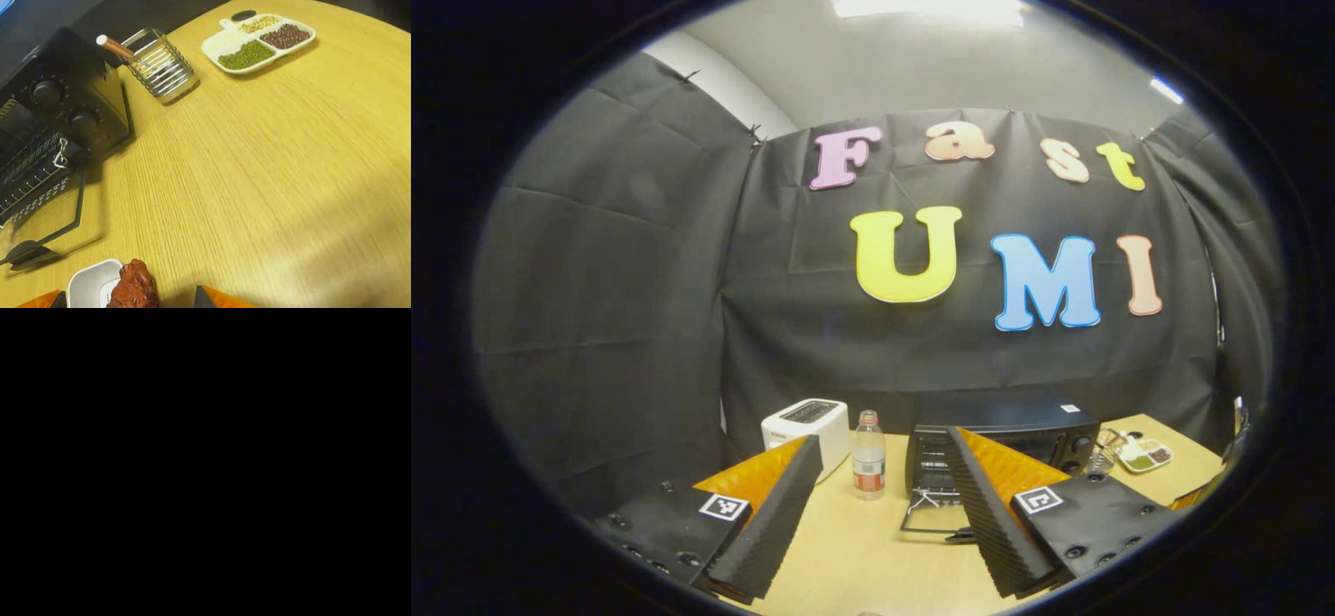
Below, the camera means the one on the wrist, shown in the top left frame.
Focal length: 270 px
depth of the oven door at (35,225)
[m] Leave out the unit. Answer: 0.286
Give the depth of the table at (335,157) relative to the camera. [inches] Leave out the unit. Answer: 7.9
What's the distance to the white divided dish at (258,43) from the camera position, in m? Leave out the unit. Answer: 0.326
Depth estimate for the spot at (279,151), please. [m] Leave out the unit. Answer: 0.231
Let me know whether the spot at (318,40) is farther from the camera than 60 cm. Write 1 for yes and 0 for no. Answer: 0
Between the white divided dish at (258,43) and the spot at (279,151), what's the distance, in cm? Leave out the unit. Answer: 19.2
